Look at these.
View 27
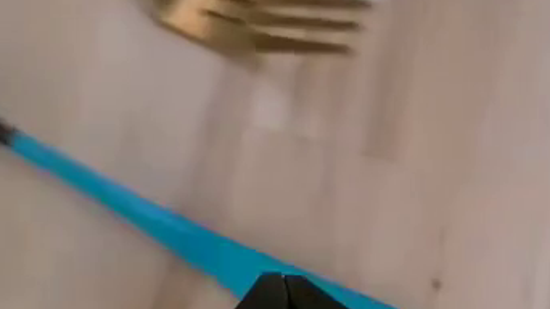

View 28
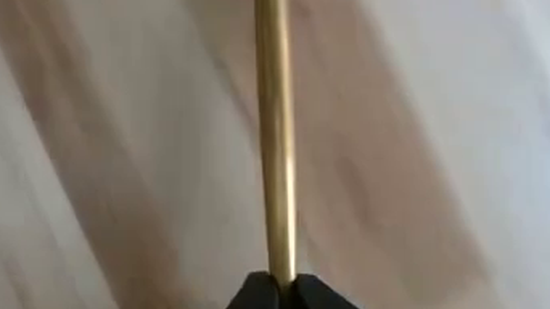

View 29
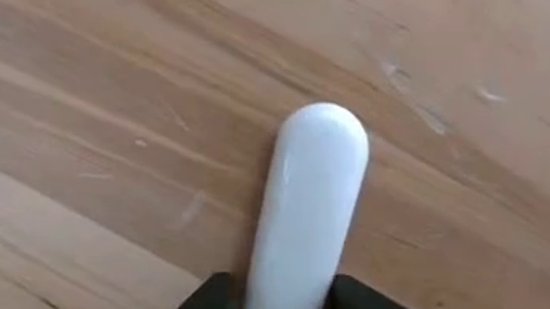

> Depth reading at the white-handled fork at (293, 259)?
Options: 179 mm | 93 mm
93 mm
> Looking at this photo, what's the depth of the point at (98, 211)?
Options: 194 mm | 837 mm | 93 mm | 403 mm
93 mm
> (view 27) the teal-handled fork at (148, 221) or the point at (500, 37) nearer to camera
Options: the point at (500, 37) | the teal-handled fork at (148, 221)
the teal-handled fork at (148, 221)
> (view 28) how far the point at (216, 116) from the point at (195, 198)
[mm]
21 mm
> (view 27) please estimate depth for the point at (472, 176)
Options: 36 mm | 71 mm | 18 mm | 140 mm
140 mm
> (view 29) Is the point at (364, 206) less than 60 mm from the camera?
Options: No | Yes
No
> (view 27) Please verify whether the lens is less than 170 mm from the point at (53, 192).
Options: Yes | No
Yes
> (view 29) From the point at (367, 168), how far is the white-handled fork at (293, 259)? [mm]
22 mm
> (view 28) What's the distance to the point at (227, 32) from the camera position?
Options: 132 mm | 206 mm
132 mm
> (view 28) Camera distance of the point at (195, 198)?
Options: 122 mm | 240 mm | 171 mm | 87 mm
122 mm
